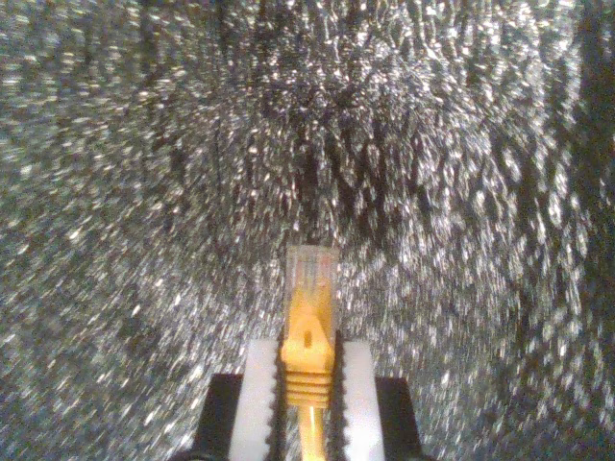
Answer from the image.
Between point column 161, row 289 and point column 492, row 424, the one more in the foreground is point column 161, row 289.
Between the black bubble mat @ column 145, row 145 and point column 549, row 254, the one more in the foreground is the black bubble mat @ column 145, row 145.
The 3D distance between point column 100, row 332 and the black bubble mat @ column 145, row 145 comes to 0.077 meters.
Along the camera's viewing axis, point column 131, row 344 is 0.232 meters out.
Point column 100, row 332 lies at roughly 0.229 meters from the camera.
